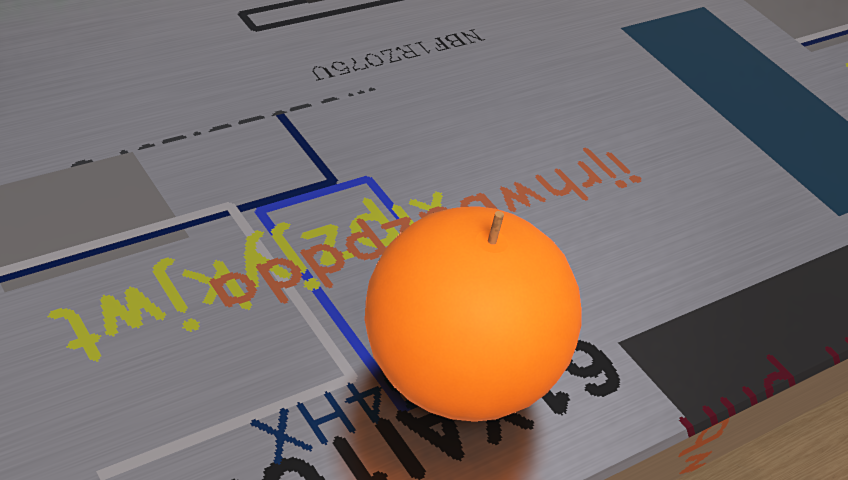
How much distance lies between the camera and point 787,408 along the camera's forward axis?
0.396m

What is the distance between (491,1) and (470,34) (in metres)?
0.030

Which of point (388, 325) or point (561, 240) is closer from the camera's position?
point (388, 325)

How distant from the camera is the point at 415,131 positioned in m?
0.445

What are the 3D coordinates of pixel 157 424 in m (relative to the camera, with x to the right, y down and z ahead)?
(-0.075, 0.052, 0.331)

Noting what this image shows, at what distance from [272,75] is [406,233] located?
14.9 centimetres

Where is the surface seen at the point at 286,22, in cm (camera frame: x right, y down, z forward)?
(-5.7, -8.9, 48.4)

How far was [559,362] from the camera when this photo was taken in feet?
1.067

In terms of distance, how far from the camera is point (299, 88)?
45.4 cm

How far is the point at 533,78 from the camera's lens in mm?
483

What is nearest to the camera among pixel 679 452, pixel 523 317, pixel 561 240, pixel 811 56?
pixel 523 317

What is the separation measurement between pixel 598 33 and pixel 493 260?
22.8 centimetres

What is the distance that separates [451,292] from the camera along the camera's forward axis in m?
0.313

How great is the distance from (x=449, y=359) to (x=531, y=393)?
0.092 feet

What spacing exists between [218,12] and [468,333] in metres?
0.229

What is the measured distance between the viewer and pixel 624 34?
1.702ft

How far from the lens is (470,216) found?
330mm

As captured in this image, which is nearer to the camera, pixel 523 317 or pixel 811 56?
pixel 523 317

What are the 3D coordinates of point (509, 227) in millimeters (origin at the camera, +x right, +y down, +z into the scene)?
(24, -3, 329)

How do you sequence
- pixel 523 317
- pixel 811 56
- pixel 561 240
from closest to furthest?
pixel 523 317, pixel 561 240, pixel 811 56

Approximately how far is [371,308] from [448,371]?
3.1cm

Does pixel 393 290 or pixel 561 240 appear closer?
pixel 393 290

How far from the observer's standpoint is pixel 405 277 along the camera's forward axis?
320mm
